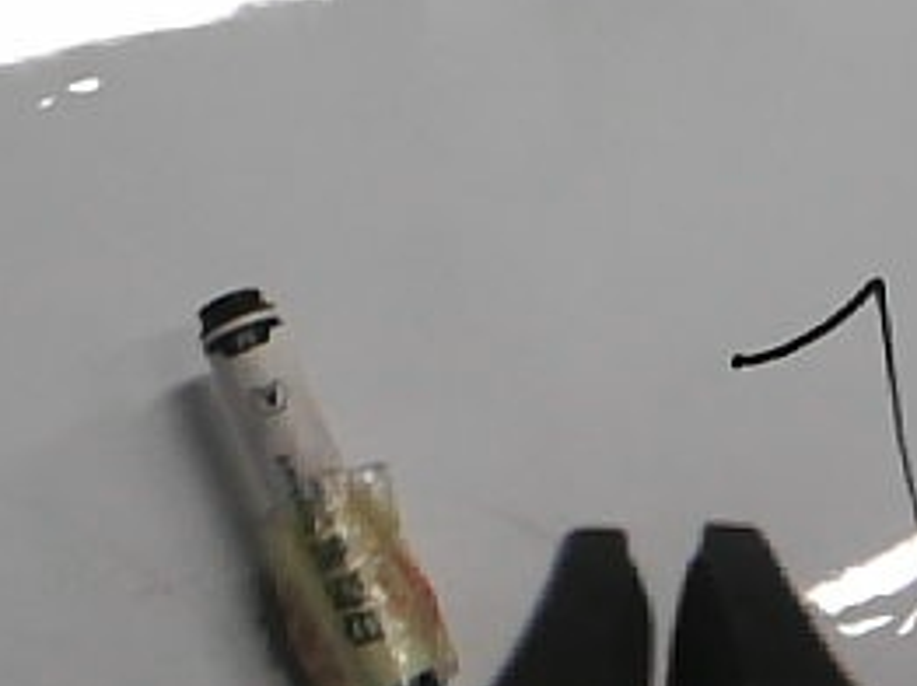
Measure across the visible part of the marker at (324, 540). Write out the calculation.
Actual span ~ 2.4 cm
Opposite edges: (270, 559), (396, 516)
Span in the image = sqrt((396 - 270)**2 + (559 - 516)**2) = 133 px
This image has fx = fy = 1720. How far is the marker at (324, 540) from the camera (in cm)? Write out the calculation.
Distance from the camera = focal length * actual span / span in the image = 1720 * 2.4 / 133 = 31.0 cm
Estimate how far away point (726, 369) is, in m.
0.413
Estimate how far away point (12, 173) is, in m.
0.345
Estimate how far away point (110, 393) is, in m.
0.337
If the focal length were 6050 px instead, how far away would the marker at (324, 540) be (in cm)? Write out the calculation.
Distance from the camera = focal length * actual span / span in the image = 6050 * 2.4 / 133 = 109.2 cm
